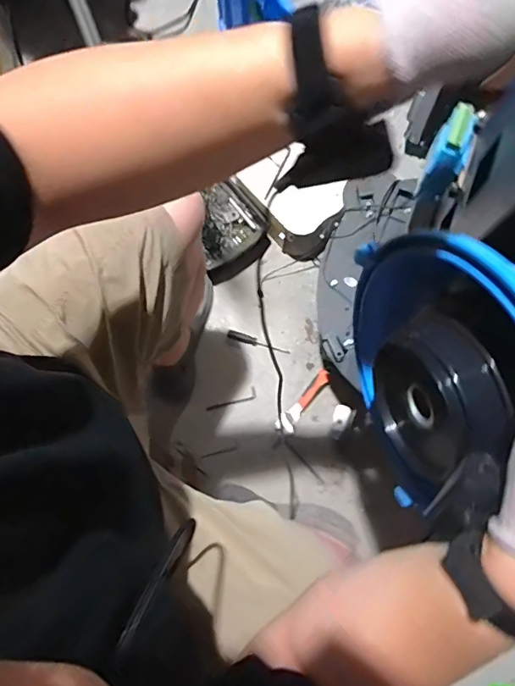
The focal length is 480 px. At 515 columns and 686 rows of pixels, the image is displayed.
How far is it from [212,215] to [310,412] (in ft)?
1.577

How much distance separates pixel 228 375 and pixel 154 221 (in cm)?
54.1

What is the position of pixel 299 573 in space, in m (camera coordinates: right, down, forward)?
(0.044, 0.244, 0.503)

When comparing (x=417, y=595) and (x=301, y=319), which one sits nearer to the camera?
(x=417, y=595)

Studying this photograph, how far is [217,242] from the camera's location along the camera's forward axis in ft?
3.432

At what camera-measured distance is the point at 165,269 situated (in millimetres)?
565

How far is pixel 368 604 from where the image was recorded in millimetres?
345

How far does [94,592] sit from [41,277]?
1.193 feet

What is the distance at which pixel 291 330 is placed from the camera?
3.520 feet

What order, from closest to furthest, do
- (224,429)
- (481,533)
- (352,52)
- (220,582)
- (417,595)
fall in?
(352,52) → (481,533) → (417,595) → (220,582) → (224,429)

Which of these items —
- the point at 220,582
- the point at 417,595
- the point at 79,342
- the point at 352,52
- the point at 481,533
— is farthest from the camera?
the point at 79,342

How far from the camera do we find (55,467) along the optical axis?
0.288 meters

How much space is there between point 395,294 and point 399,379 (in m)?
0.088

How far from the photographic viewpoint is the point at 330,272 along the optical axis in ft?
3.015

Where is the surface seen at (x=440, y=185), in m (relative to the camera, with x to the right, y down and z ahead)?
(0.216, -0.186, 0.560)

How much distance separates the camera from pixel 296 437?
1016mm

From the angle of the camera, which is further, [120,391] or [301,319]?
[301,319]

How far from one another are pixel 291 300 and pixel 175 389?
334mm

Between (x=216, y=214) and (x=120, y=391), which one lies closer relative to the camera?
(x=120, y=391)

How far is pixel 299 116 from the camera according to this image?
0.896 feet

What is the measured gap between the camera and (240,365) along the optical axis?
1031mm

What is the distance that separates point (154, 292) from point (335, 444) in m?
0.599

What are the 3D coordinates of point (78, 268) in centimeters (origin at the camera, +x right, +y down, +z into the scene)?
(-19.8, -8.3, 52.6)
